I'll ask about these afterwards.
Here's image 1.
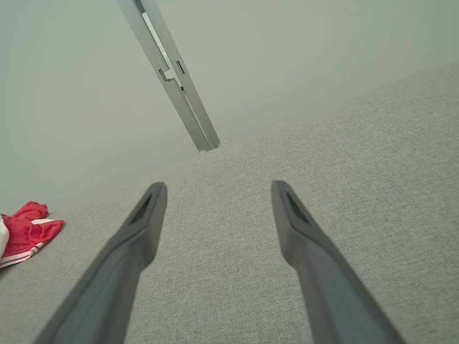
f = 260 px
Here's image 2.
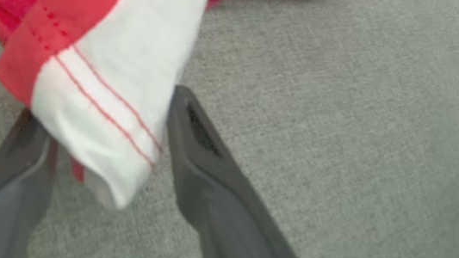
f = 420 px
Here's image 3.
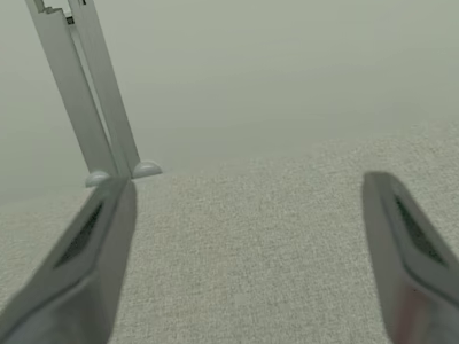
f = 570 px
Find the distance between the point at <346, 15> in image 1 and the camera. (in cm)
That's 62.3 cm.
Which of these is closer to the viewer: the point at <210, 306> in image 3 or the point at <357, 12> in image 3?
The point at <210, 306> in image 3 is closer to the camera.
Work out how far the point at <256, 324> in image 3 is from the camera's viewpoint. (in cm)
29.5 cm.
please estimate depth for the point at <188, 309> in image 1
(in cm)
22.6 cm.
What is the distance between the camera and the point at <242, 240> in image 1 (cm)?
26.2 cm, roughly.
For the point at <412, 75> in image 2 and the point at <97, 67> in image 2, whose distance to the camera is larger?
The point at <412, 75> in image 2 lies farther out.
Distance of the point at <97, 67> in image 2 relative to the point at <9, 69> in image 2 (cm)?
They're about 2.0 cm apart.
